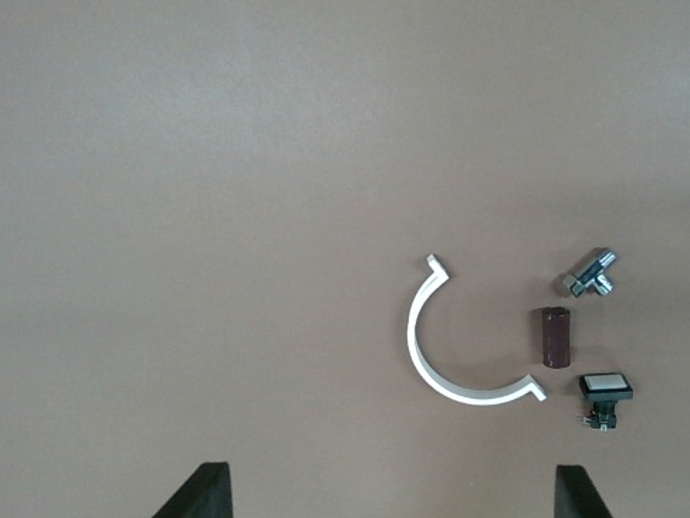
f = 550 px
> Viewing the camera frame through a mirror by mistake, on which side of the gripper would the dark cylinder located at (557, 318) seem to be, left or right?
left
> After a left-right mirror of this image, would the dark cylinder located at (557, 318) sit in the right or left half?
left
